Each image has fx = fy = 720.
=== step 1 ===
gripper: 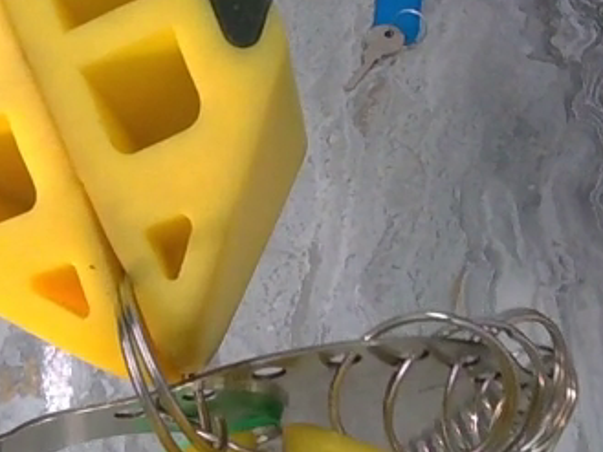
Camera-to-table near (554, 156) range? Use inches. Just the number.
12.1

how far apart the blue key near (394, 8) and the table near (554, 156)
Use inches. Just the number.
4.2

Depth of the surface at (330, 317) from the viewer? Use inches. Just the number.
10.8

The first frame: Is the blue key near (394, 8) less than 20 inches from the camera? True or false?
true

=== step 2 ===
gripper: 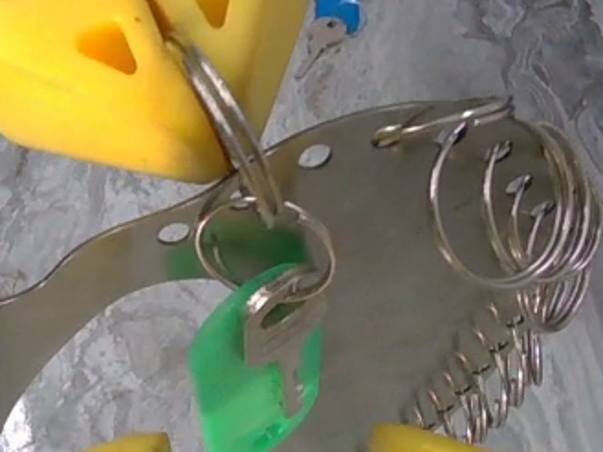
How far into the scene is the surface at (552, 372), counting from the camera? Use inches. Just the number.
10.2

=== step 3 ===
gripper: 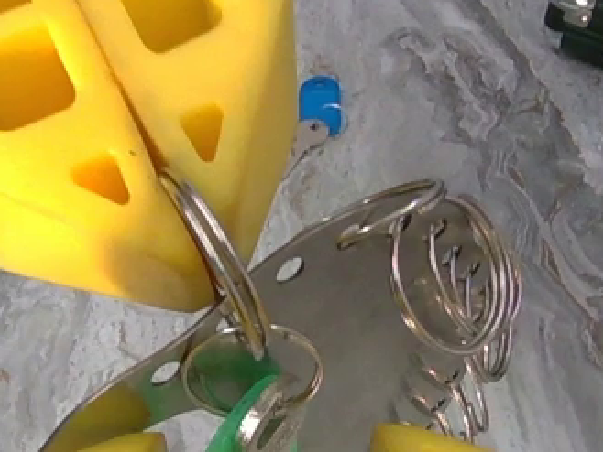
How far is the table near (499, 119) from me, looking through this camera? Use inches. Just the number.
15.0

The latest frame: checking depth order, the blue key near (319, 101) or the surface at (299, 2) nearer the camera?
blue key near (319, 101)

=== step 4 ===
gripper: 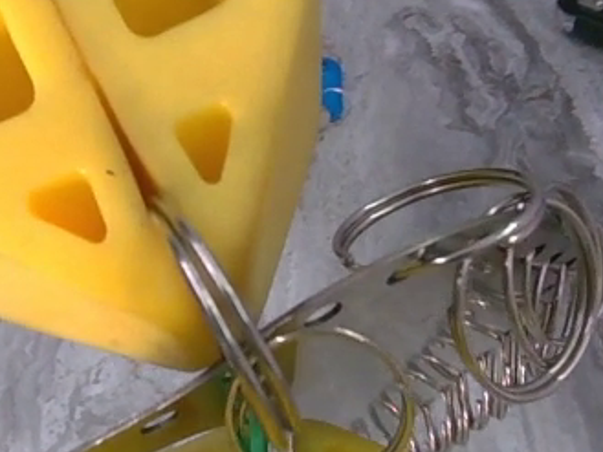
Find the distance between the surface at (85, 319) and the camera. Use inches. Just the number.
2.4

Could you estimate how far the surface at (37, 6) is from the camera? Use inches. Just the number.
2.3

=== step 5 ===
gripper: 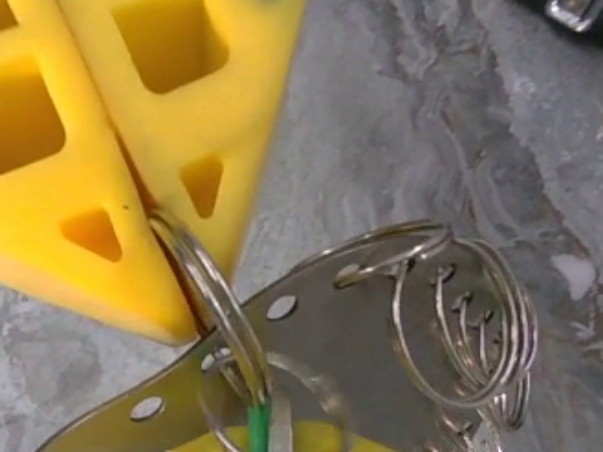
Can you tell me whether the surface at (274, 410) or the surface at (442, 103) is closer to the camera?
surface at (274, 410)

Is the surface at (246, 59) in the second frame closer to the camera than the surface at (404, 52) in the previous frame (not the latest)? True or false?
true

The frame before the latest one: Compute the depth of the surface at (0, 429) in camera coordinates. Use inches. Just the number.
10.3

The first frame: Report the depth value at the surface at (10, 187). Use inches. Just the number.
3.2

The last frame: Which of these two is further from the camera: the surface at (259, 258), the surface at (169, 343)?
surface at (259, 258)

